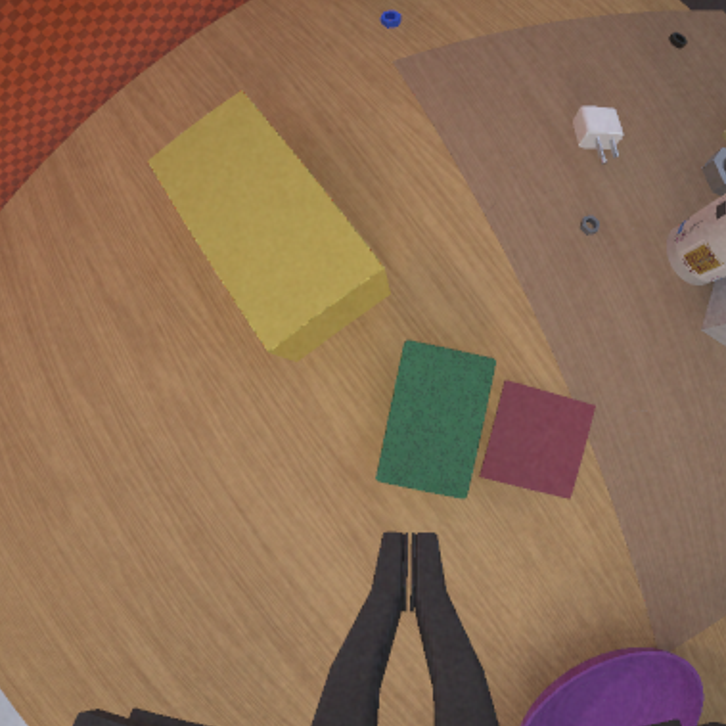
1. What's the distance between the gripper's fingertips and the plug near <598, 129>?
13 in
2. If the end effector should aim straight at the bowl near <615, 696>, what in-plane move is needed?
right 7 in, down 10 in
3. What lateral offset separates the nut near <592, 221> from the gripper's fingertips?
right 5 in
